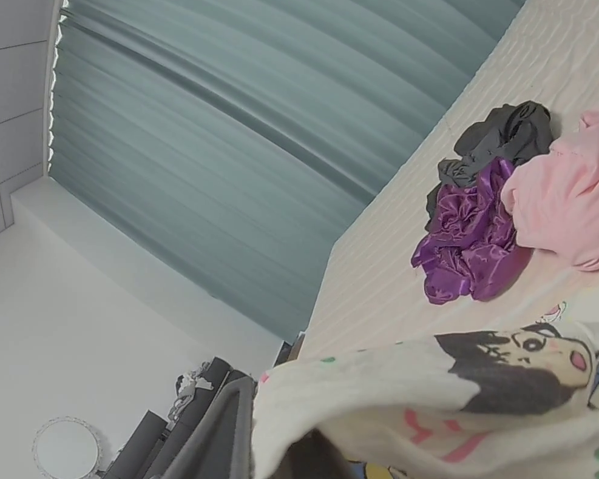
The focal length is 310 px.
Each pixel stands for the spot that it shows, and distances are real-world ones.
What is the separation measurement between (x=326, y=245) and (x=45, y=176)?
2.76 meters

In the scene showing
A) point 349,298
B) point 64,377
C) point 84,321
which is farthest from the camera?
point 84,321

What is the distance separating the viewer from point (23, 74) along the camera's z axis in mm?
1585

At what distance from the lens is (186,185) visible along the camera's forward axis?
2091 millimetres

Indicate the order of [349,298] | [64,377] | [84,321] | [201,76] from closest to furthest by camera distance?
[349,298], [201,76], [64,377], [84,321]

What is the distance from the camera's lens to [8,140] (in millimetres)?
1789

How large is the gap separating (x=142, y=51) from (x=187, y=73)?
1.182 ft

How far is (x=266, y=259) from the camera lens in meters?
2.29

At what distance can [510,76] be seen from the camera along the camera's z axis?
2.492ft

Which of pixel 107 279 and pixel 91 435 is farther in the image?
pixel 107 279

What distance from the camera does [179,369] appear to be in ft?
8.02

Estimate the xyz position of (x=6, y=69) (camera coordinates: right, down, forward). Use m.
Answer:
(-2.000, -1.180, 1.411)

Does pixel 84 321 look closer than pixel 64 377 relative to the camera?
No

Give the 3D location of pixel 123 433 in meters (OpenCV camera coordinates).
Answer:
(-1.252, 1.481, 1.901)

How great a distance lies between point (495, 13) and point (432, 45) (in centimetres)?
34.3

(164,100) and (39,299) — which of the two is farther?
(39,299)

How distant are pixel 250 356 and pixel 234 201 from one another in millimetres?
1309

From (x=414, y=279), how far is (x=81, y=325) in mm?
2624

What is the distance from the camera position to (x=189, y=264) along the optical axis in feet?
8.41

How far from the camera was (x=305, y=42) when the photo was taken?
4.592ft

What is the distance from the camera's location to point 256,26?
1399mm

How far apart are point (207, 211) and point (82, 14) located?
1.70 metres

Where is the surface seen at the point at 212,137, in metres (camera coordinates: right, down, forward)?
(-0.529, -0.634, 1.834)
